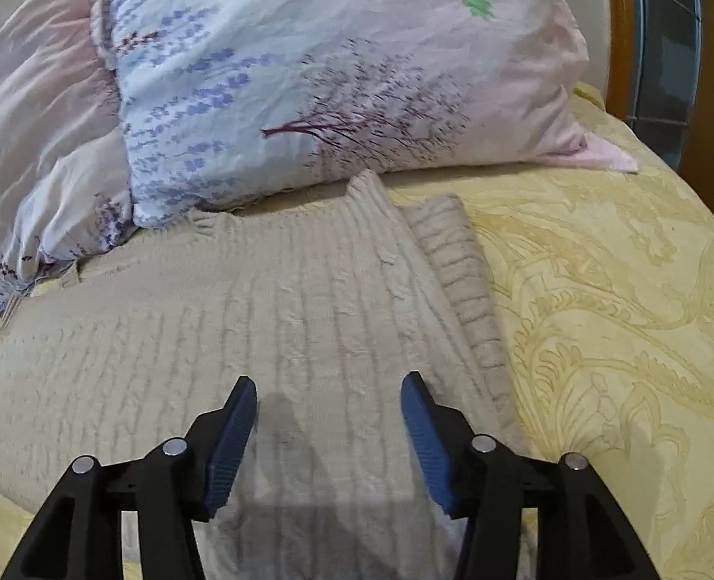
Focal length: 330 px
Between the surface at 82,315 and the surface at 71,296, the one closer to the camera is the surface at 82,315.
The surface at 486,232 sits 19.0 cm from the camera.
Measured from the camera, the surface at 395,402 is 12.0 cm away.
